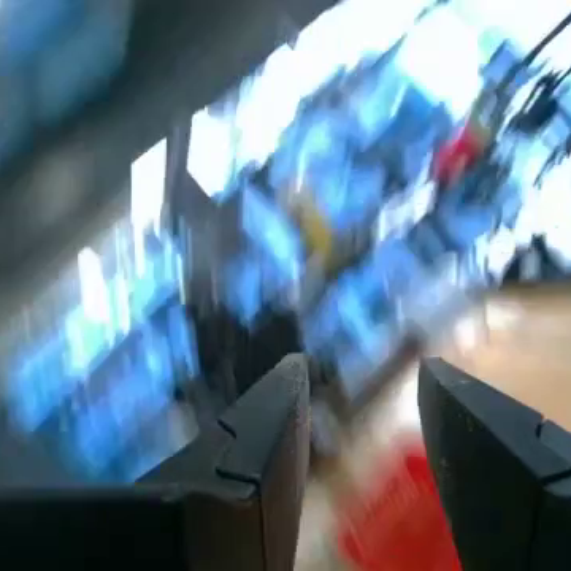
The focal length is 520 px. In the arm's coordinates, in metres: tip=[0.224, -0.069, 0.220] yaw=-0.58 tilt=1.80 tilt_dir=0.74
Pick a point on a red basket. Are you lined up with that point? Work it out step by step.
Red basket: pixel (410, 540)
Going straight down, the gripper lands: right of the image
Gap right in the image: about -0.109 m
Gap up in the image: about 0.339 m
Image right, in the arm's axes = (cos(yaw), sin(yaw)) = (cos(-0.58), sin(-0.58)) = (0.836, -0.548)
Image up, in the arm's axes = (-sin(yaw), cos(yaw)) = (0.548, 0.836)
Move = gap right * image right + gap up * image up = -0.109 * (0.836, -0.548) + 0.339 * (0.548, 0.836) = (0.095, 0.343) m
Goal = tip + move = (0.224, -0.069) + (0.095, 0.343) = (0.319, 0.274) m
Distance to move = sqrt(0.095^2 + 0.343^2) = 0.356 m
Lined up (within 0.02 m)? 0.356 >= 0.02, so no
